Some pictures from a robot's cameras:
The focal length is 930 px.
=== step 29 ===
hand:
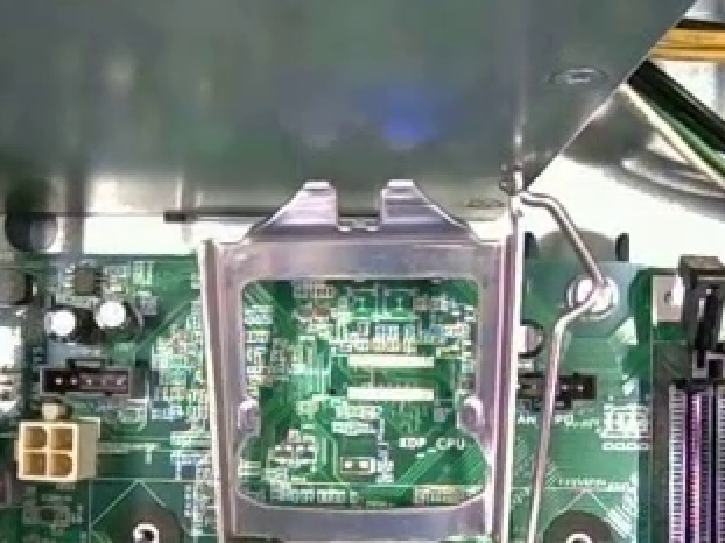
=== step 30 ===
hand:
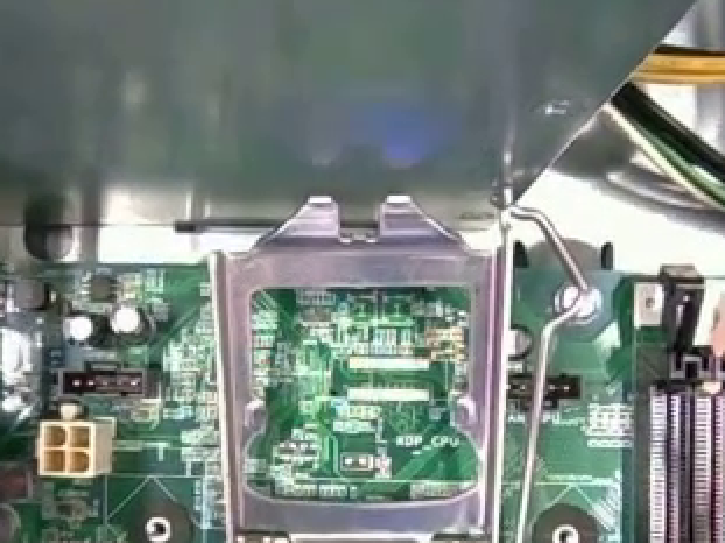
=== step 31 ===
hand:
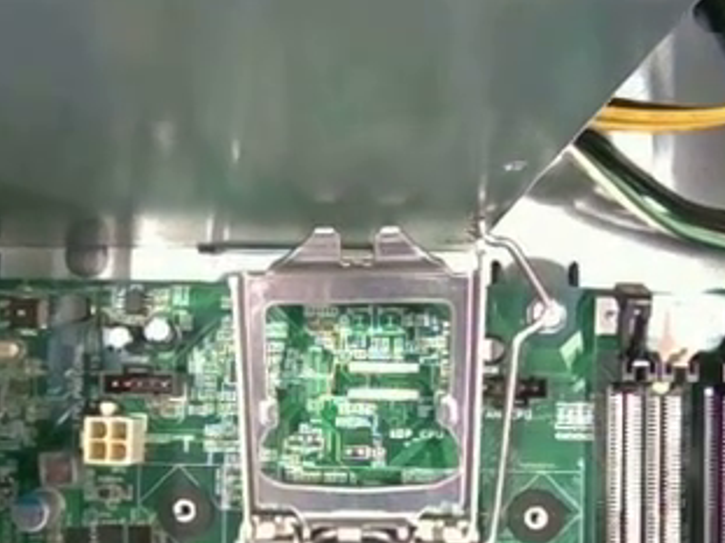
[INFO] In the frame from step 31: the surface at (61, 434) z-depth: 0.194 metres
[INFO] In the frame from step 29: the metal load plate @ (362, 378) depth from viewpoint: 0.161 metres
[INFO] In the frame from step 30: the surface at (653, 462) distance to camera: 0.169 metres
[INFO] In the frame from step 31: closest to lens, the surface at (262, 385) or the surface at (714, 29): the surface at (262, 385)
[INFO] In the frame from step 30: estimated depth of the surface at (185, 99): 0.106 metres
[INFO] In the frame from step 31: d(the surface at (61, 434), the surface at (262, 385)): 0.045 metres
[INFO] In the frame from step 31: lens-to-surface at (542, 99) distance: 0.106 metres
